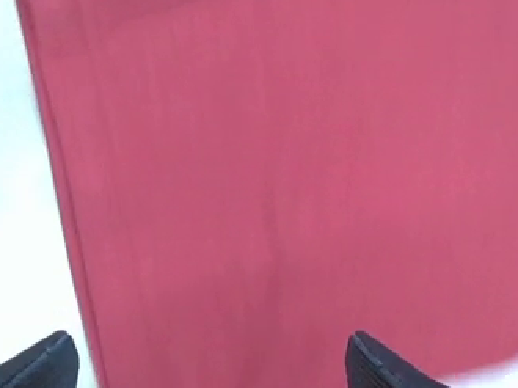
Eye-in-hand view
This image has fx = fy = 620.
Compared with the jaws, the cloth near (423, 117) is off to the right.
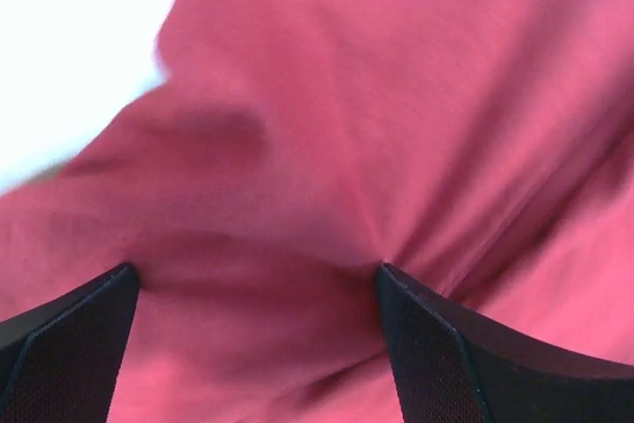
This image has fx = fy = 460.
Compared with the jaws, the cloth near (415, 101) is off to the right.
